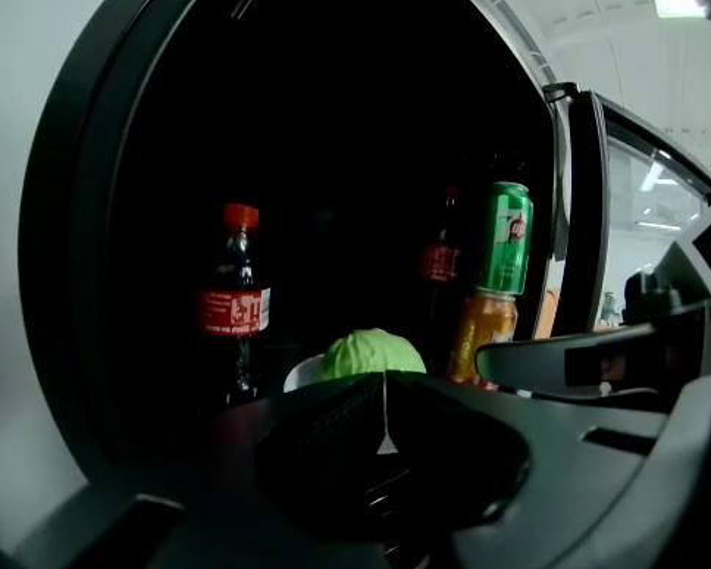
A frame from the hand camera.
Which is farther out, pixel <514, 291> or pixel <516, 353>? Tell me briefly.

Pixel <514, 291>.

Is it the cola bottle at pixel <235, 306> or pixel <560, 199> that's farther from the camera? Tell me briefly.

It's pixel <560, 199>.

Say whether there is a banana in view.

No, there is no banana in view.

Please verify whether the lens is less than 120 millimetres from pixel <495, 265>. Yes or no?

no

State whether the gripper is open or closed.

The gripper appears closed, with its fingertips together.

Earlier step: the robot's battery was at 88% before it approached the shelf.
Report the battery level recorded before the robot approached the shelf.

88%

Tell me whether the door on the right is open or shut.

The door is open.

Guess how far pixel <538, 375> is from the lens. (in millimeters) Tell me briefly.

98 millimetres, roughly.

